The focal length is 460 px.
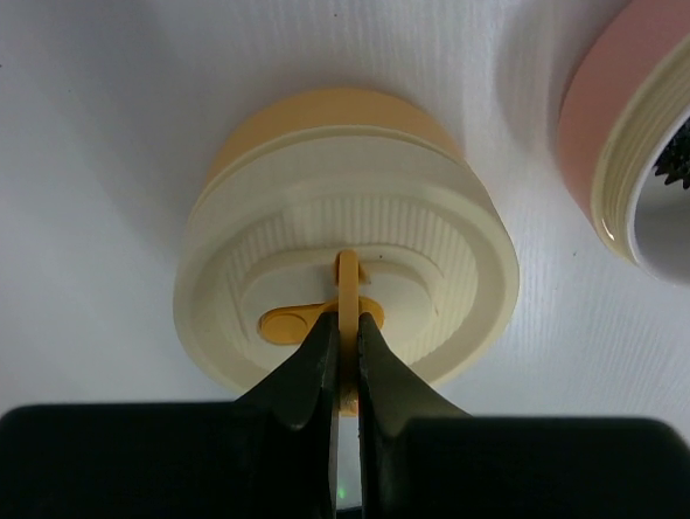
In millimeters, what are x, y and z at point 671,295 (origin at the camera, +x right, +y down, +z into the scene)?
(190, 21, 262)

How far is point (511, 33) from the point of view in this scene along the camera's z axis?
0.159m

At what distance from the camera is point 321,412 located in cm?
7.2

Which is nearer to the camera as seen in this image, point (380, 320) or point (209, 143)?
point (380, 320)

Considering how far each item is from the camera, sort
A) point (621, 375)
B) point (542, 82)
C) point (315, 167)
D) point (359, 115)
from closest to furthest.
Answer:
point (315, 167)
point (359, 115)
point (542, 82)
point (621, 375)

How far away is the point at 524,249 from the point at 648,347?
0.144 metres

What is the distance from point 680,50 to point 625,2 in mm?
40

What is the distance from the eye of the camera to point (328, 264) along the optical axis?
13.5cm

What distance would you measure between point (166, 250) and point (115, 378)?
0.375 feet

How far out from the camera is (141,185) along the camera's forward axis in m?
0.187

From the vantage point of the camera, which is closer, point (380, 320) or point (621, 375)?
point (380, 320)

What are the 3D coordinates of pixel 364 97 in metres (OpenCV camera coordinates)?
(0.007, -0.056, 0.159)

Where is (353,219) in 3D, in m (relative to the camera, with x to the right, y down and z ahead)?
(0.002, -0.011, 0.128)

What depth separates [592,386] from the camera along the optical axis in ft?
1.064

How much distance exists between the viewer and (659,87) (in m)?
0.132

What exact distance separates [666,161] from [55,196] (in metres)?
0.236

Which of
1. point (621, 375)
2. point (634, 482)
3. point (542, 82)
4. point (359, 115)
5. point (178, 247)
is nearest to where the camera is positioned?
point (634, 482)

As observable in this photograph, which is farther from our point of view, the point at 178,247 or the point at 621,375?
the point at 621,375

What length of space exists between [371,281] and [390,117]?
5.3 cm

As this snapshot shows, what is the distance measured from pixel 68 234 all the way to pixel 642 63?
0.226m

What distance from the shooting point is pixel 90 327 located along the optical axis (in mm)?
242

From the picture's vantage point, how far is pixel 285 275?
13.8 centimetres

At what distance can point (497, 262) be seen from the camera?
138 mm
